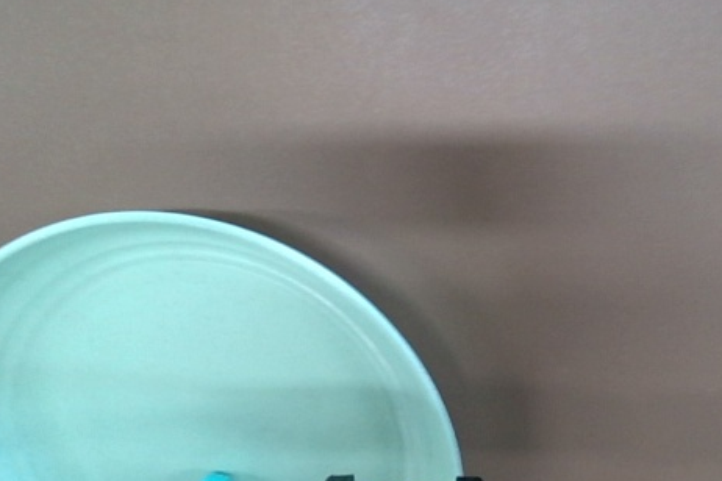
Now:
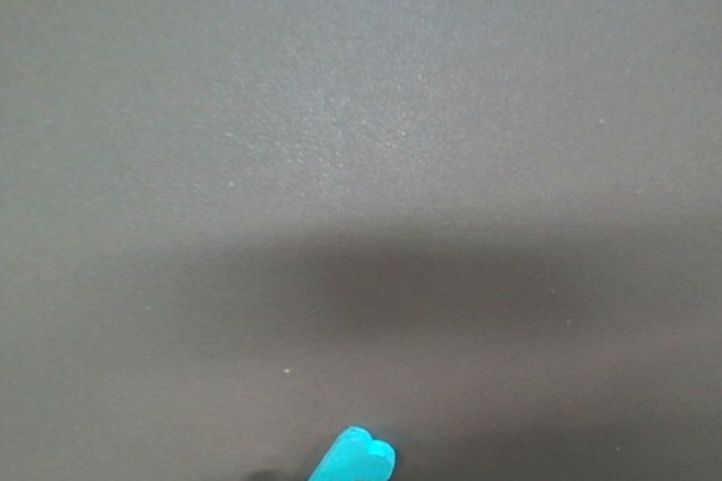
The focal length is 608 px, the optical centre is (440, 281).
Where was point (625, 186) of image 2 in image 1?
out of view
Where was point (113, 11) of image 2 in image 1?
out of view
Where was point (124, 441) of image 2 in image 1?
out of view
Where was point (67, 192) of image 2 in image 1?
out of view
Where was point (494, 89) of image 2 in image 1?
out of view
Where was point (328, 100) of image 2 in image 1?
out of view
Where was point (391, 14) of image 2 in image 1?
out of view
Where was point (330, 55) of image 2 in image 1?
out of view
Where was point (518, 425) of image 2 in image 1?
out of view
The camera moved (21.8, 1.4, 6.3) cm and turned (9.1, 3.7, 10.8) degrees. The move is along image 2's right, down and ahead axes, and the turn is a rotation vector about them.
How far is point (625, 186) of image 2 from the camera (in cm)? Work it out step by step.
Same point in image 1: out of view, so can't triangulate
Estimated depth ≈ 15.5 cm
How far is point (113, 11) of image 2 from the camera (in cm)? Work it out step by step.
Same point in image 1: out of view, so can't triangulate
Estimated depth ≈ 14.2 cm
